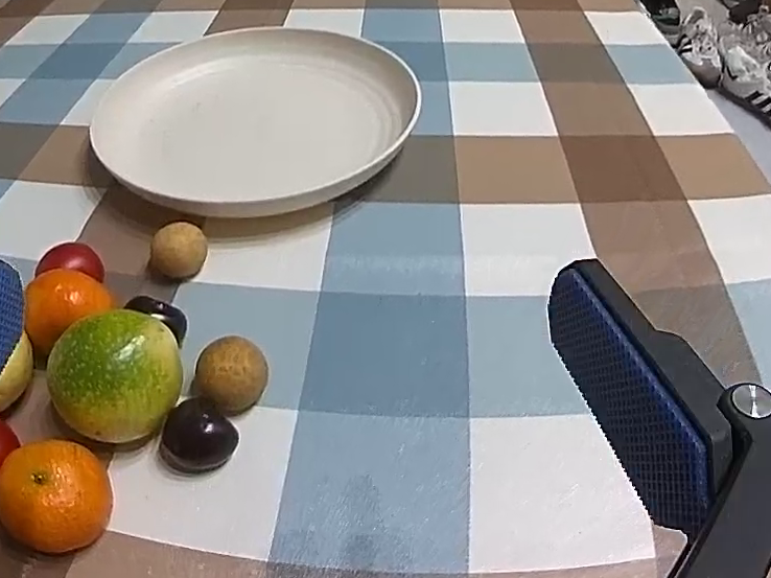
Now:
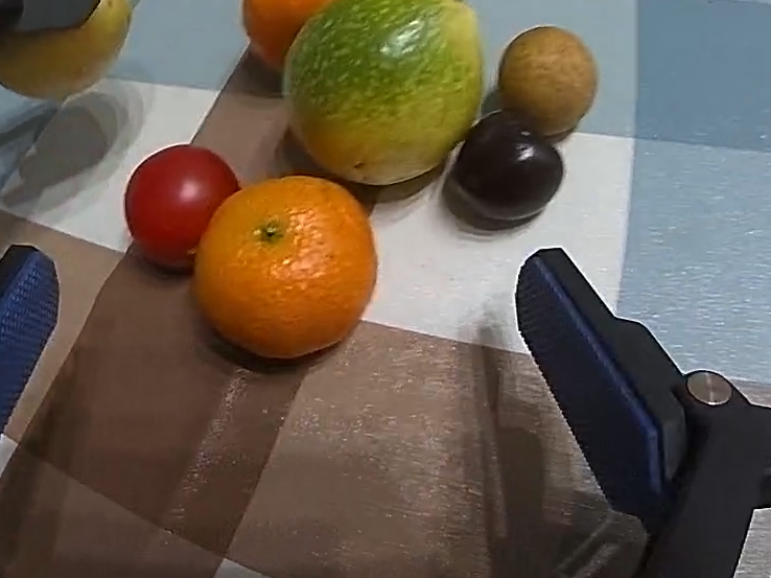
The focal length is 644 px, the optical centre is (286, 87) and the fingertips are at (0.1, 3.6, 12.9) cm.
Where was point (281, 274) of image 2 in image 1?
[48, 503]
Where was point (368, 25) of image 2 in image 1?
[97, 349]
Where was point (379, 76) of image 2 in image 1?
[104, 383]
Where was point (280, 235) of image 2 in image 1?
[46, 480]
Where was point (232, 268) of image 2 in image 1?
[17, 498]
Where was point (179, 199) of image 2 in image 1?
out of view
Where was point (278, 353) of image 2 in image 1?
[52, 550]
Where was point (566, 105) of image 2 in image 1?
[240, 394]
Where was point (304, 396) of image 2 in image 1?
[71, 577]
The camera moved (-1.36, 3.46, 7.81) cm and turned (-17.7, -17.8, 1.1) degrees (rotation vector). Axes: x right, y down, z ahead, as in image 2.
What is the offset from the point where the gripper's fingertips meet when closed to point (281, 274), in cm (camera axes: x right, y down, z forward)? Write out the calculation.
In image 1: (48, 503)
Lens distortion: too large to triangulate
Depth: about 12.1 cm
Right of the camera = (x - centre x) * depth / focal length = (281 - 286) * 12.1 / 644 = -0.1 cm
Down from the camera = (y - centre y) * depth / focal length = (274 - 87) * 12.1 / 644 = 3.5 cm
Offset = (right, down, depth) - fingertips = (-0.1, 3.5, 12.1) - (0.1, 3.6, 12.9) = (-0.2, -0.1, -0.8) cm
Between the fingers? yes
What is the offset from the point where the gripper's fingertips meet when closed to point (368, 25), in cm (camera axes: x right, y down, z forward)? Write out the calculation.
In image 1: (97, 349)
Lens distortion: too large to triangulate
Depth: about 13.6 cm
Right of the camera = (x - centre x) * depth / focal length = (368 - 286) * 13.6 / 644 = 1.7 cm
Down from the camera = (y - centre y) * depth / focal length = (25 - 87) * 13.6 / 644 = -1.3 cm
Offset = (right, down, depth) - fingertips = (1.7, -1.3, 13.6) - (0.1, 3.6, 12.9) = (1.6, -4.9, 0.7) cm
Between the fingers? no
